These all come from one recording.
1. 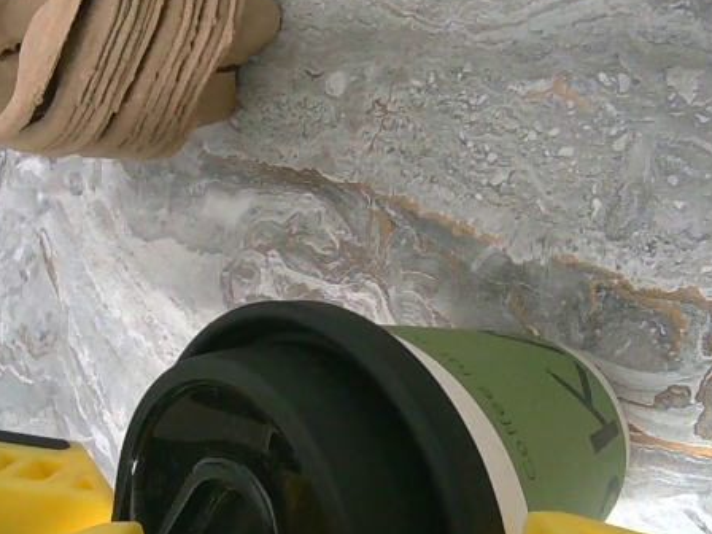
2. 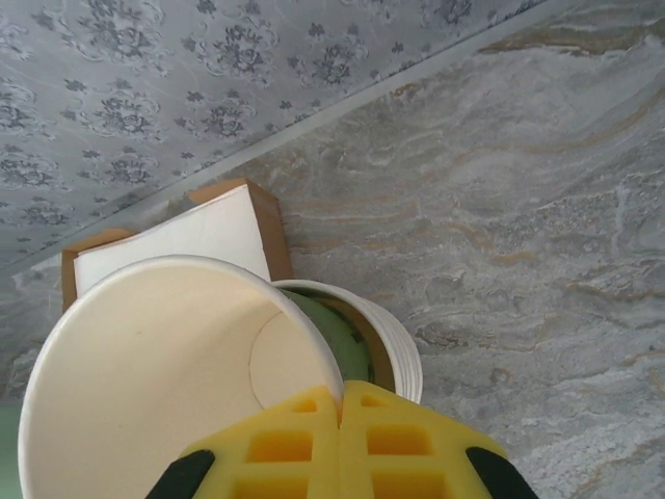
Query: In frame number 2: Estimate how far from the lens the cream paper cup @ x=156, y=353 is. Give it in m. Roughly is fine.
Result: The cream paper cup @ x=156, y=353 sits about 0.13 metres away.
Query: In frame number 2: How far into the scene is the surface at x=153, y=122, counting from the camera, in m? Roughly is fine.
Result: It's roughly 0.36 metres from the lens.
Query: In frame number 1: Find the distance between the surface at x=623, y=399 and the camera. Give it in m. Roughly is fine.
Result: Roughly 0.18 metres.
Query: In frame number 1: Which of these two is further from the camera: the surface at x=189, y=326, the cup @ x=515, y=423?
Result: The surface at x=189, y=326 is the farther one.
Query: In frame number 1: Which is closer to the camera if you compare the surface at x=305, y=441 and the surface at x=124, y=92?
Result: The surface at x=305, y=441 is nearer the lens.
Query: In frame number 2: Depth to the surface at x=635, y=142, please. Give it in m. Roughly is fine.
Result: The surface at x=635, y=142 sits about 0.31 metres away.
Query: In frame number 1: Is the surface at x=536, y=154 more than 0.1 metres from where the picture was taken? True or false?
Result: true
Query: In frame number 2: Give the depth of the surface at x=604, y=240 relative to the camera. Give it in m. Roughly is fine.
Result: Roughly 0.30 metres from the viewpoint.
